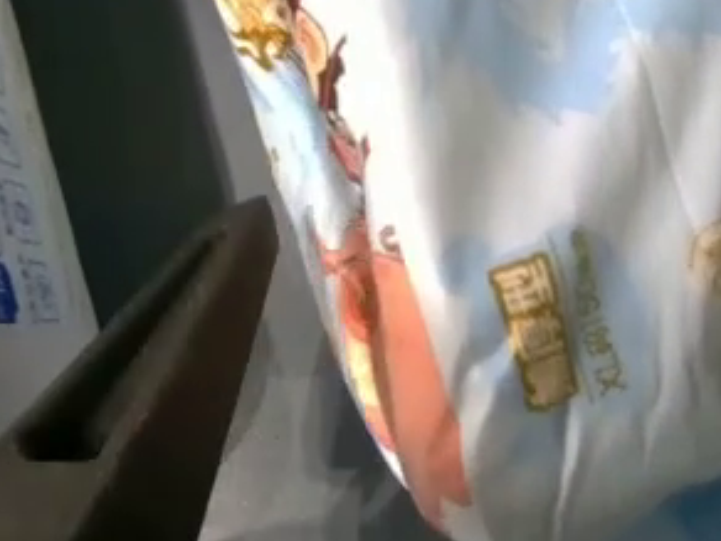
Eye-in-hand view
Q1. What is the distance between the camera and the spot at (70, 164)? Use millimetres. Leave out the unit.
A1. 194

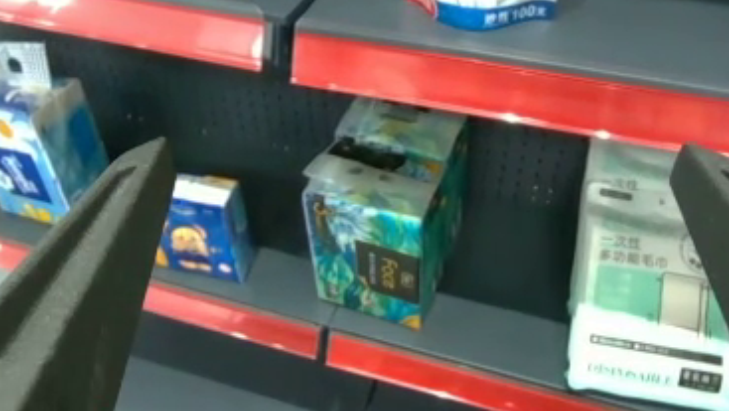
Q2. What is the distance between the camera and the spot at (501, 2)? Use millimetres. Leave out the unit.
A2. 473

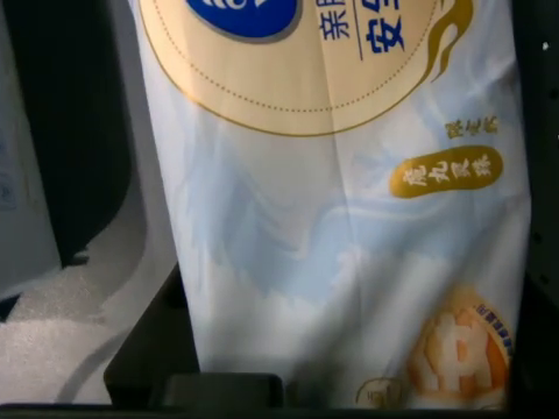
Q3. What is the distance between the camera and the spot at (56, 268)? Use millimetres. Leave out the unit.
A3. 150

